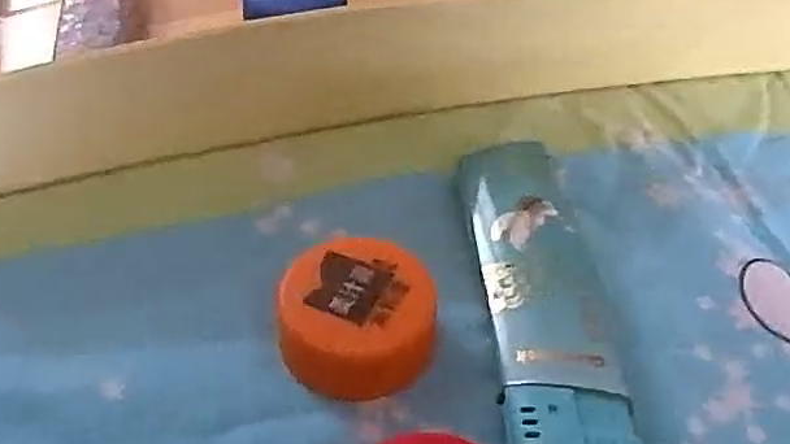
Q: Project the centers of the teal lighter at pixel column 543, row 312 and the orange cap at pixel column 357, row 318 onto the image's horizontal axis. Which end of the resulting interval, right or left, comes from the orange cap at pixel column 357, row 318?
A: left
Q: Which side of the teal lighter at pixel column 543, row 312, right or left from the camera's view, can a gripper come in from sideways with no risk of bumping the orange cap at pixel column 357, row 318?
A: right
